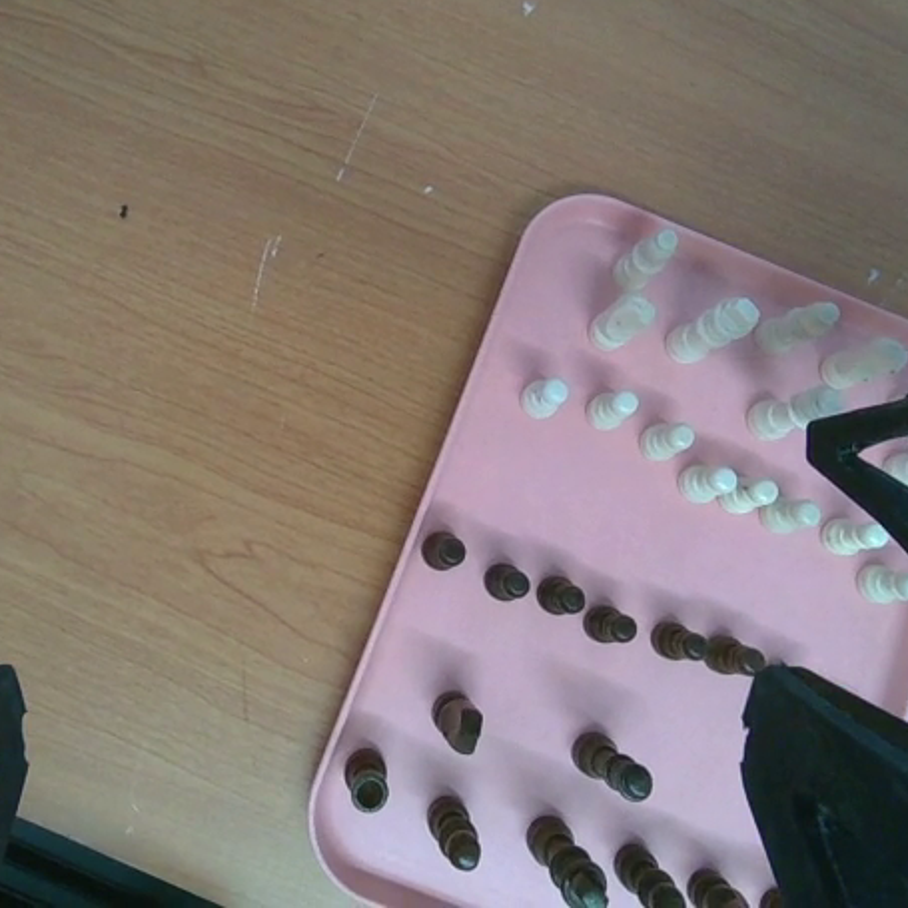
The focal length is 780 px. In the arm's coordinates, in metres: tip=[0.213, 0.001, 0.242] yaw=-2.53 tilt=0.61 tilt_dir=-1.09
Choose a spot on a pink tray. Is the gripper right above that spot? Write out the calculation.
Pink tray: at (549, 497)
Where the gripper would land: (335, 613)
Offset right in the picture ≈ 0.091 m
Offset up in the picture ≈ 0.048 m
Picture right, in the arm's axes = (cos(yaw), sin(yaw)) = (cos(-2.53), sin(-2.53)) = (-0.819, -0.574)
Picture up, in the arm's axes = (-sin(yaw), cos(yaw)) = (0.574, -0.819)
Move = offset right · picture right + offset up · picture up = 0.091 · (-0.819, -0.574) + 0.048 · (0.574, -0.819) = (-0.047, -0.092) m
Goal = tip + move = (0.213, 0.001) + (-0.047, -0.092) = (0.166, -0.091) m
Length of the move = √((-0.047)² + (-0.092)²) = 0.103 m
Lined up (within 0.02 m)? 0.103 ≥ 0.02, so no
